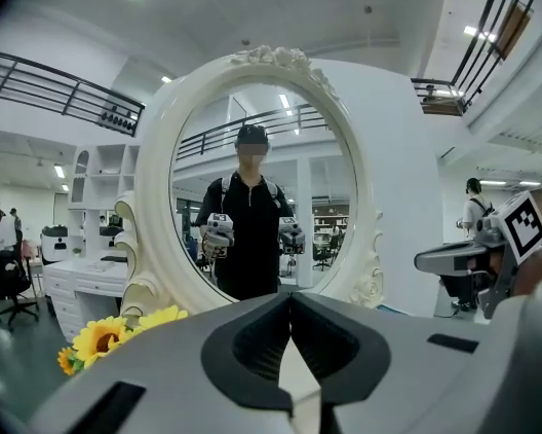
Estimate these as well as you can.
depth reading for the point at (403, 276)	55.7 cm
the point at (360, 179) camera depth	39.1 cm
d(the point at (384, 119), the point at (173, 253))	101.4 cm
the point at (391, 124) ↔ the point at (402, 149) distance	15.0 cm
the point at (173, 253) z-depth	22.5 cm
